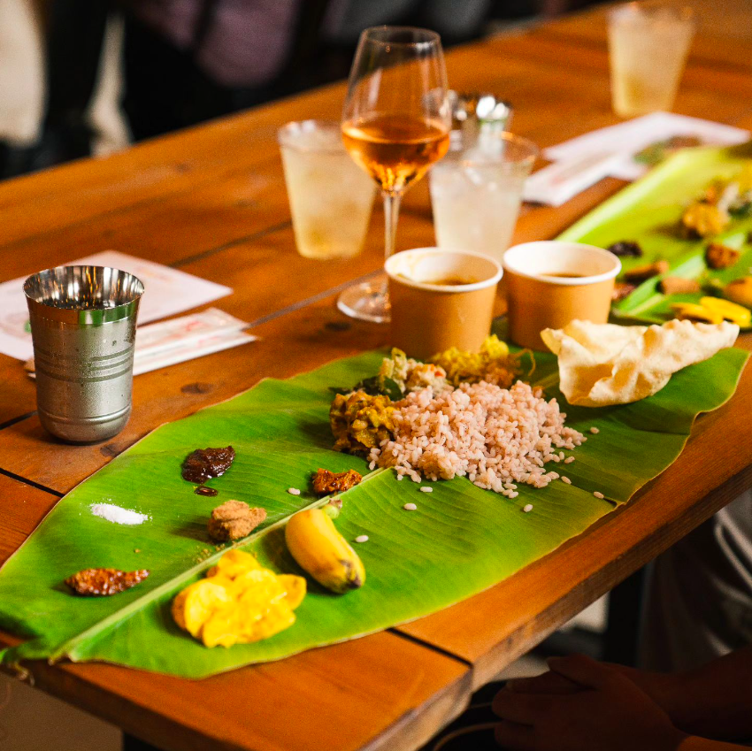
Q1. What's the z-distance of the wine glass from the camera? Give it in centimeters. Round it.
A1. 108 cm

Q2. Please tell me the depth of the stainless steel tumbler at (84, 349) as seen from the camera. Give it in centimeters. Round it.
A2. 90 cm

Q3. The brown paper cup at (441, 299) to the small banana at (324, 551), how far? Give it in centimeters. Round it.
A3. 25 cm

Q4. How far is the brown paper cup at (441, 299) from where the picture was taken? Give it in centimeters. Round it.
A4. 100 cm

